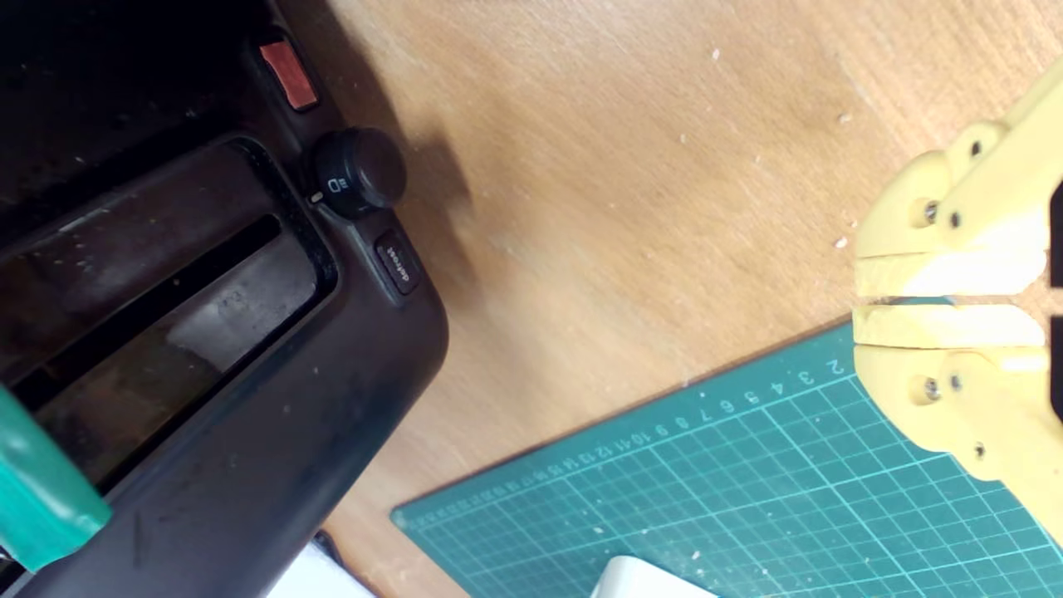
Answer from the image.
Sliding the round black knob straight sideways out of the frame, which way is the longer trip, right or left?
Right.
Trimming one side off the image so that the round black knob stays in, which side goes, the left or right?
Right.
